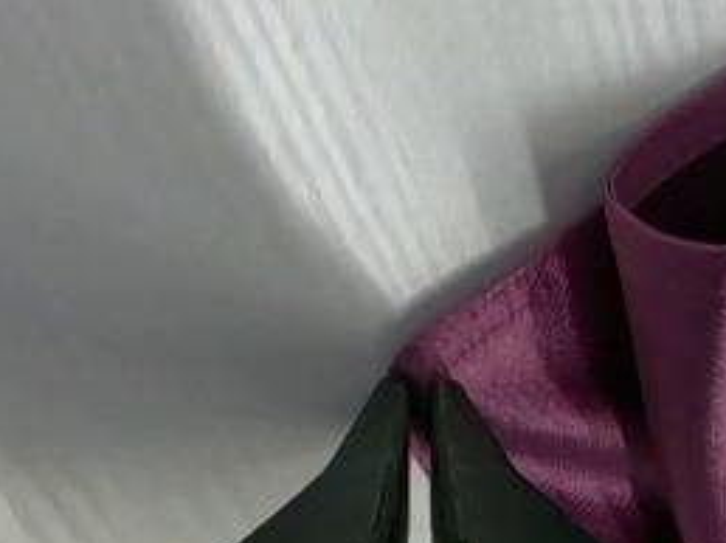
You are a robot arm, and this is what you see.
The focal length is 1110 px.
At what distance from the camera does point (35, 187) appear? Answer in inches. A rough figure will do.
Approximately 5in

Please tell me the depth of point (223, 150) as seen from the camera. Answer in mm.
Approximately 133mm

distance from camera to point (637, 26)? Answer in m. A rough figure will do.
Approximately 0.14m

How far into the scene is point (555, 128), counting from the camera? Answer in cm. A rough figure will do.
Approximately 14cm

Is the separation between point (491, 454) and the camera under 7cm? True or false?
False

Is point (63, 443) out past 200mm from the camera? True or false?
False

